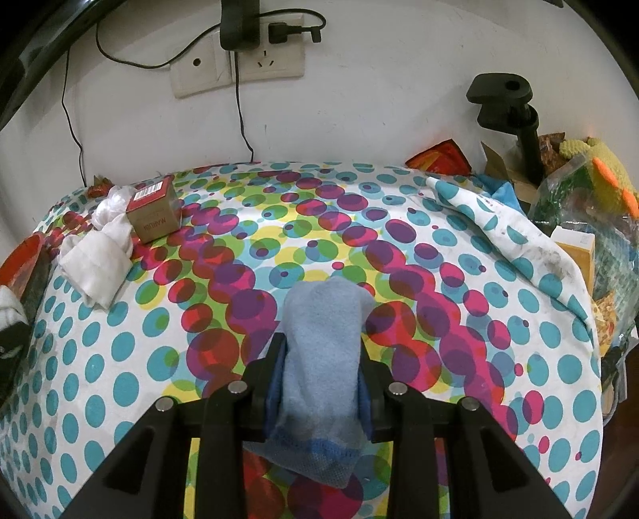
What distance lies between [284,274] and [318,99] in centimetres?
21.9

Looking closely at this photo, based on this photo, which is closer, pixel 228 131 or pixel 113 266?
pixel 113 266

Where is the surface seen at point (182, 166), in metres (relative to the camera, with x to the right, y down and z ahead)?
(-0.200, -0.166, 0.306)

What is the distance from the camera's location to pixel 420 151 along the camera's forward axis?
272 mm

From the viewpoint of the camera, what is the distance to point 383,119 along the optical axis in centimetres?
24.7

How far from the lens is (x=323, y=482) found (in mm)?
80

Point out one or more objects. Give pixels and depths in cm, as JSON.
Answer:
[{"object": "spotted tablecloth", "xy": [499, 327], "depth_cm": 13.4}, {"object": "light blue sock", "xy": [323, 351], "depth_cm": 9.0}]

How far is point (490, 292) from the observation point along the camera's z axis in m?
0.153

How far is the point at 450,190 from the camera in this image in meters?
0.197

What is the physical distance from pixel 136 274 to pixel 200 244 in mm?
67

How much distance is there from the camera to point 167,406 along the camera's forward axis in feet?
0.197

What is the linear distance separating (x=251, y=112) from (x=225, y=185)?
0.101 metres

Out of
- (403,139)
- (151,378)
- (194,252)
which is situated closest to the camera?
(151,378)

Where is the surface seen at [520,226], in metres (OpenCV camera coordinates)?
(0.182, -0.044, 0.157)

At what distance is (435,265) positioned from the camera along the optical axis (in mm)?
172

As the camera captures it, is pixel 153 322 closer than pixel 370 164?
Yes

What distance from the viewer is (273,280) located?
0.168m

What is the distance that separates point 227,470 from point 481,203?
0.807 ft
